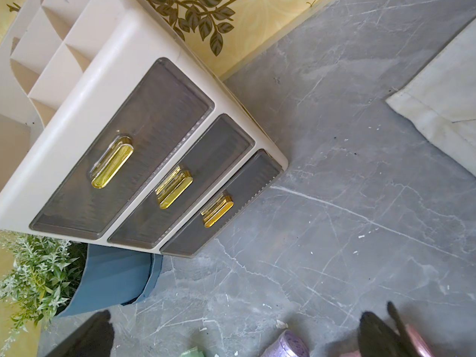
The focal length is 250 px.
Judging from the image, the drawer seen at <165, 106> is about one hundred seventy-six millimetres long.
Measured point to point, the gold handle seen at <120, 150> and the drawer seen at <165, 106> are forty-nine millimetres apart.
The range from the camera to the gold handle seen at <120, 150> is two hundred two millimetres.
